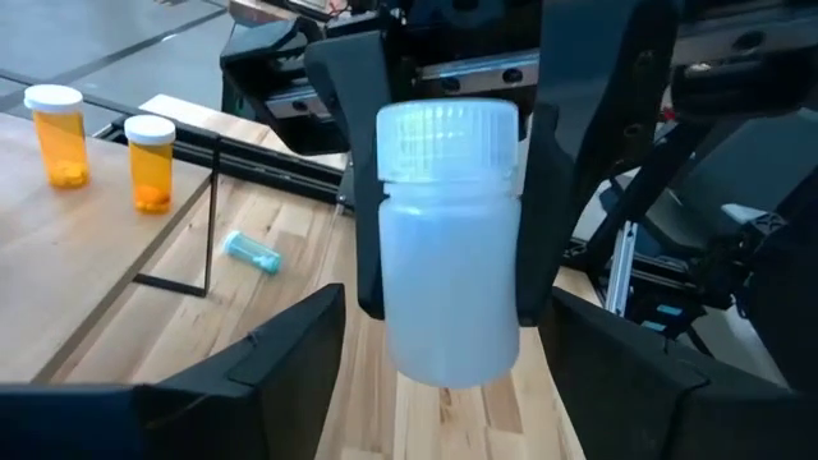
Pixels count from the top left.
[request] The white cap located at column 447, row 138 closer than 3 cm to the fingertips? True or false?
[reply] false
